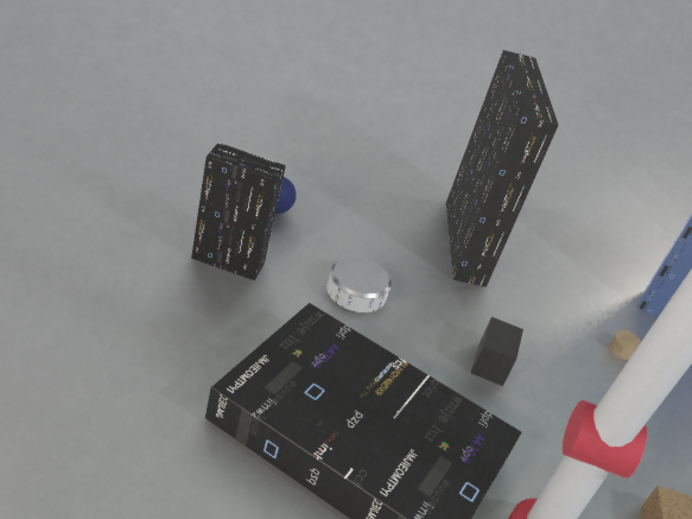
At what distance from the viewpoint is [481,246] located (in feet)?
3.815

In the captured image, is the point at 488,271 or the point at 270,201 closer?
the point at 270,201

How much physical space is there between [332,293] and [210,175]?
8.99 inches

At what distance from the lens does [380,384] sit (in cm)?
93.0

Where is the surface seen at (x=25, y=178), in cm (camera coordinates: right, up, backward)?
(-45.6, 11.5, -115.6)

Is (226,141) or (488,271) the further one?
(226,141)

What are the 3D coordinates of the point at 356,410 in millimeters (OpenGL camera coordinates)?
(12, -165, -891)

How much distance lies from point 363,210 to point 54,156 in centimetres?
47.7

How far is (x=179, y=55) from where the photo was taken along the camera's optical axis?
155.7cm

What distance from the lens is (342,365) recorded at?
940mm

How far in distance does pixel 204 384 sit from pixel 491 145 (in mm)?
520

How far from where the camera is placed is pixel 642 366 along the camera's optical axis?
679mm

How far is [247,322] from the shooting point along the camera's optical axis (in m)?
1.034

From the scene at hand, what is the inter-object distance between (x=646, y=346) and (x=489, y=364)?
376 mm

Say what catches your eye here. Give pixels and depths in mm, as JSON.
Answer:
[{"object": "box", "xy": [499, 166], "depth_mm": 1086}, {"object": "can", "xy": [359, 284], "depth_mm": 1089}]

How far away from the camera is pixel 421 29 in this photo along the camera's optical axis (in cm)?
194.9

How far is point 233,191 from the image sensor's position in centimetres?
102.5

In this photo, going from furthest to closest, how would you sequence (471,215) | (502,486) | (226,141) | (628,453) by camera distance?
(226,141) → (471,215) → (502,486) → (628,453)
